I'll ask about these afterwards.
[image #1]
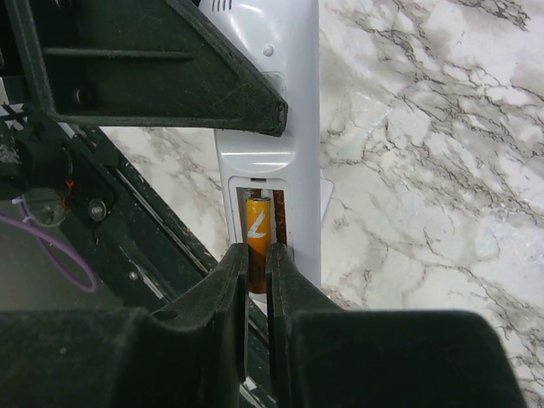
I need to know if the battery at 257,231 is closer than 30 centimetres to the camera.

yes

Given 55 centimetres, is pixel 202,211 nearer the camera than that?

yes

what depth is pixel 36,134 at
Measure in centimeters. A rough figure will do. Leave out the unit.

46

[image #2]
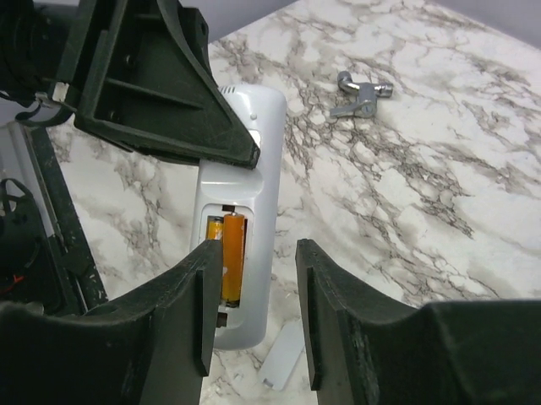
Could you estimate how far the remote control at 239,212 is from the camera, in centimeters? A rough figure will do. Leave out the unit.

17

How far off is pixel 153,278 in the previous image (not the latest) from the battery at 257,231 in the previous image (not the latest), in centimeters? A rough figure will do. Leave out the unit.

34

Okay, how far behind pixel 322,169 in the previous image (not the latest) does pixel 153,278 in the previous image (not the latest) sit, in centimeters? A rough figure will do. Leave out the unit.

8

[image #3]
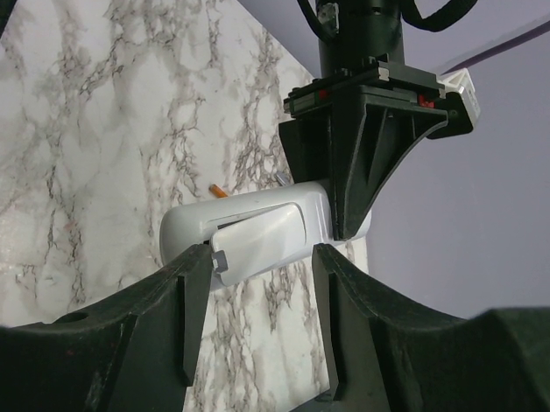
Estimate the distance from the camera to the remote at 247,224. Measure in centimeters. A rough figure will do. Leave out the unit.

17

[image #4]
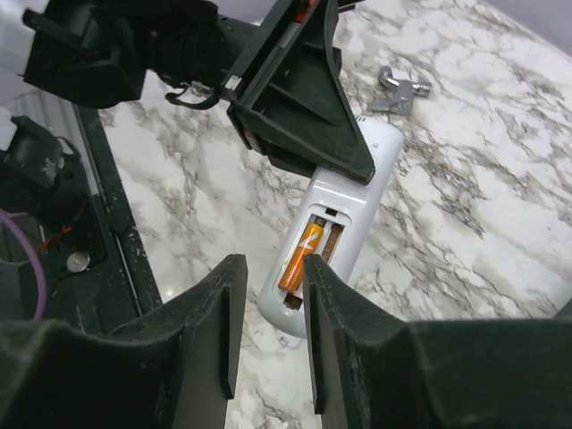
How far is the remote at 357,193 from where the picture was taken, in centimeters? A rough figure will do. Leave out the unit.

21

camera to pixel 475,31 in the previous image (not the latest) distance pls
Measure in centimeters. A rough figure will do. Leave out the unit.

72

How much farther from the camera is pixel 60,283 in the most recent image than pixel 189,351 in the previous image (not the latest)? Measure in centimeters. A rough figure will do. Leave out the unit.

33

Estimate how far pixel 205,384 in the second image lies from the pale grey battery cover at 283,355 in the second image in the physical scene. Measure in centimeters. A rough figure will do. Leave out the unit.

8

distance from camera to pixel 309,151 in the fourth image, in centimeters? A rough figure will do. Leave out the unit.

20

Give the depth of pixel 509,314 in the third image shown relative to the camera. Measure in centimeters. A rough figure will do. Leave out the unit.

3

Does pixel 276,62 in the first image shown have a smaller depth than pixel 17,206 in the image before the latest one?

yes

